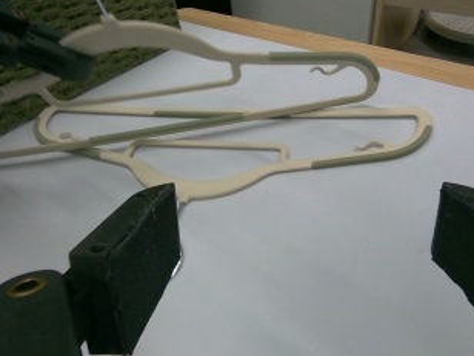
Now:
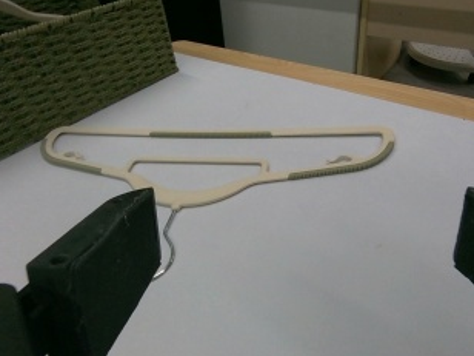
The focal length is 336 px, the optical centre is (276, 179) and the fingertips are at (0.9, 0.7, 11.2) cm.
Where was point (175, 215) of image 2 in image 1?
[184, 208]
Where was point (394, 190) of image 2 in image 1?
[434, 183]
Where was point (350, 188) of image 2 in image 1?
[383, 180]
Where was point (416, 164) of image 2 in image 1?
[457, 151]
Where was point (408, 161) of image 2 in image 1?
[448, 148]
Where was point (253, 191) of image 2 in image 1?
[271, 182]
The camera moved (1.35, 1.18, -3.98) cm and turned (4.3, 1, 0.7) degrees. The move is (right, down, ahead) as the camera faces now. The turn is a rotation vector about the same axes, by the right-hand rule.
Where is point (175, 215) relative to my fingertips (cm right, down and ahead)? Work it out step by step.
Match in image 1: (184, 208)
Lens distortion: small
Corrected for the turn = (184, 208) rotated by (-4.3, -1, -0.7) degrees = (177, 235)
Shift in y = 235 - 215 = 20 px
Pixels from centre = 235 - 179 = 56 px
Depth = (focal length * move down - pixels from centre * move ahead) / shift = (336 * 1.18 - 56 * (-3.98)) / 20 = (396.48 - (-222.88)) / 20 = 619.36 / 20 = 31.0 cm
Right of the camera = (x - centre x) * depth / focal length = (175 - 276) * 31.0 / 336 = -9.3 cm
Down from the camera = (y - centre y) * depth / focal length = (215 - 179) * 31.0 / 336 = 3.3 cm
From the fingertips = (right, down, depth) - fingertips = (-9.3, 3.3, 31.0) - (0.9, 0.7, 11.2) = (-10.2, 2.6, 19.8) cm
Would closing now pinch that exact spot? no
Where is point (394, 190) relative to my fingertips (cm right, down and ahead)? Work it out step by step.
Match in image 1: (434, 183)
Lens distortion: small
Corrected for the turn = (434, 183) rotated by (-4.3, -1, -0.7) degrees = (428, 206)
Shift in x = 428 - 394 = 34 px
Pixels from centre = 428 - 276 = 152 px
Depth = (focal length * move right - pixels from centre * move ahead) / shift = (336 * 1.35 - 152 * (-3.98)) / 34 = (453.6 - (-604.96)) / 34 = 1058.56 / 34 = 31.1 cm
Right of the camera = (x - centre x) * depth / focal length = (394 - 276) * 31.1 / 336 = 10.9 cm
Down from the camera = (y - centre y) * depth / focal length = (190 - 179) * 31.1 / 336 = 1.0 cm
From the fingertips = (right, down, depth) - fingertips = (10.9, 1.0, 31.1) - (0.9, 0.7, 11.2) = (10.0, 0.3, 19.9) cm
Would closing now pinch that exact spot? no
